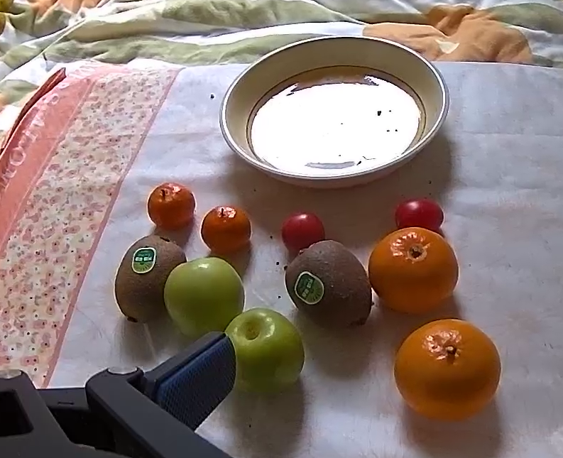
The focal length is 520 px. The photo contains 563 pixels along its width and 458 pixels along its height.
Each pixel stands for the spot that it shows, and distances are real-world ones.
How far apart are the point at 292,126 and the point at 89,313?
0.790ft

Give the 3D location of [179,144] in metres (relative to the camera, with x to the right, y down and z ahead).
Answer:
(-0.100, -0.079, 0.500)

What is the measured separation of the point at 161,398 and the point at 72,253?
1.219ft

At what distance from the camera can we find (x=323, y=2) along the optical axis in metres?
0.965

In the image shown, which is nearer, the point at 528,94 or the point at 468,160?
the point at 468,160

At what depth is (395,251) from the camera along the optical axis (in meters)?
0.333

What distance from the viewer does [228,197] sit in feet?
1.458

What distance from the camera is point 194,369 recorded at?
0.117m

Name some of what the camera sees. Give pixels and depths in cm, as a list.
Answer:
- floral cloth (542, 216): 37.6 cm
- cream plate (434, 88): 44.8 cm

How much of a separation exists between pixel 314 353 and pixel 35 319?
9.30 inches

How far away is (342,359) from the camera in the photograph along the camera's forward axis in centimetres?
33.8

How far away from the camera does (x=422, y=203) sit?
0.376 metres

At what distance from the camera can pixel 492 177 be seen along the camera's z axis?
41.0 centimetres

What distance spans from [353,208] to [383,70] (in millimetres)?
170

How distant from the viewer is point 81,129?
21.49 inches

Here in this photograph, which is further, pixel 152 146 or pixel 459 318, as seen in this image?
pixel 152 146

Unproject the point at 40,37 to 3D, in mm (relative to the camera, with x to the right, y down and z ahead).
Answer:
(-594, -435, 1108)

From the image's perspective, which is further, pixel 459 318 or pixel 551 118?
pixel 551 118
